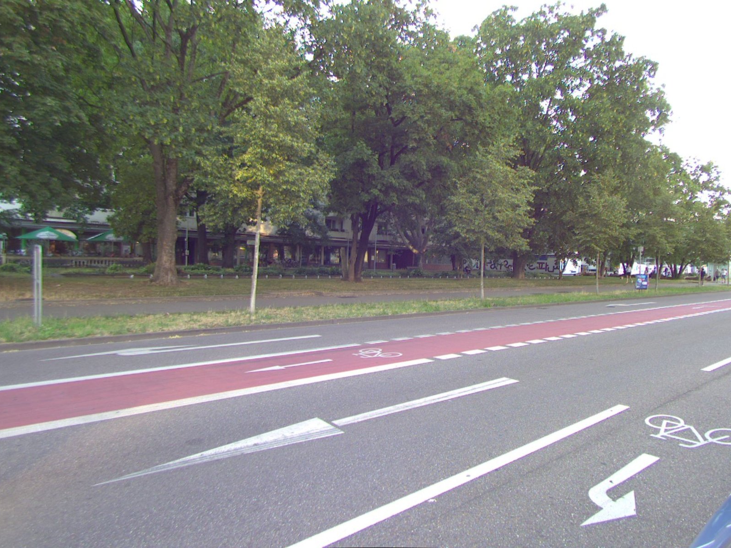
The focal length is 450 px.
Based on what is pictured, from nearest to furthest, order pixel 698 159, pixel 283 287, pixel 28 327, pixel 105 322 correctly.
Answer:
pixel 28 327, pixel 105 322, pixel 283 287, pixel 698 159

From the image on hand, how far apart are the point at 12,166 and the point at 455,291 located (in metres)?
18.3

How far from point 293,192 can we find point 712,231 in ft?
126

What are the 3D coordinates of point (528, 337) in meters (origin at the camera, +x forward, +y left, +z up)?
(9.83, -3.58, -1.34)

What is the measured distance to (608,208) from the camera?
2516 cm

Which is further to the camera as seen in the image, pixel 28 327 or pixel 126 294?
pixel 126 294

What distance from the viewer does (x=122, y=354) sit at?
7706mm

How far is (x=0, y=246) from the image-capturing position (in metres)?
41.0

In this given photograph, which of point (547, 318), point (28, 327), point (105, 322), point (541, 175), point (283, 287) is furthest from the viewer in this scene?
point (541, 175)

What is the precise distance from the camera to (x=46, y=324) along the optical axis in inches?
370

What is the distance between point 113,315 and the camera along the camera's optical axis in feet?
38.2

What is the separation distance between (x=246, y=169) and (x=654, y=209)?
124ft

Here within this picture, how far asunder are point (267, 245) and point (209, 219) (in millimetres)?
47609

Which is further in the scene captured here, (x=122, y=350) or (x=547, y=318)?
(x=547, y=318)

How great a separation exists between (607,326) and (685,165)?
50.9 meters

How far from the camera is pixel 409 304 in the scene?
16111 millimetres

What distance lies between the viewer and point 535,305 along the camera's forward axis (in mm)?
18452

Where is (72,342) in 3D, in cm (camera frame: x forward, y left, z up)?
(878, 551, -125)

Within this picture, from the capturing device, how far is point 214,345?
28.6ft

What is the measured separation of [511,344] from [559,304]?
37.8ft

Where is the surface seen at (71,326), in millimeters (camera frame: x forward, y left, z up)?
(9615, 6051, -1040)

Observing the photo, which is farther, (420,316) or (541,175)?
(541,175)

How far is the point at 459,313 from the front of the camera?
15.1 m
